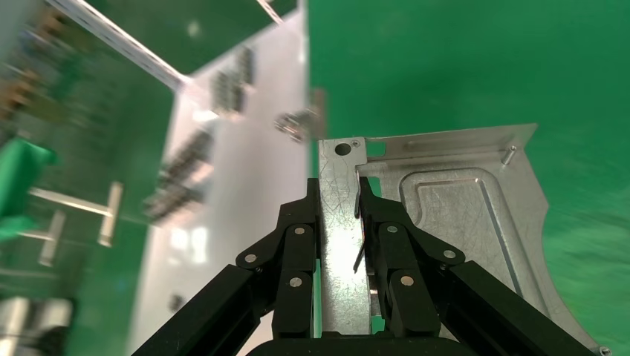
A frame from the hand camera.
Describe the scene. A black two-fingered gripper is positioned at a silver sheet-metal part over a green surface. To the left is a white surface with several blurry metal pieces on it. Further left, a blurred green floor and other objects are visible.
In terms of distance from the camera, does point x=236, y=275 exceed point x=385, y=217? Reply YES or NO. NO
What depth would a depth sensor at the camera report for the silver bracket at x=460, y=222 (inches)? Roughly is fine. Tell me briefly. Its depth is about 7 inches.
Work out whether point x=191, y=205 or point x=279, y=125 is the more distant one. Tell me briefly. I'd go with point x=191, y=205.
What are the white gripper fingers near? The fingers are black; they're at a silver metal part.
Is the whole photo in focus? No, the gripper and the metal part are fairly sharp, but the left side is blurry.
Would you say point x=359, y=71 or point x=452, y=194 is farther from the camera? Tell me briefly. Point x=359, y=71, it's more distant.
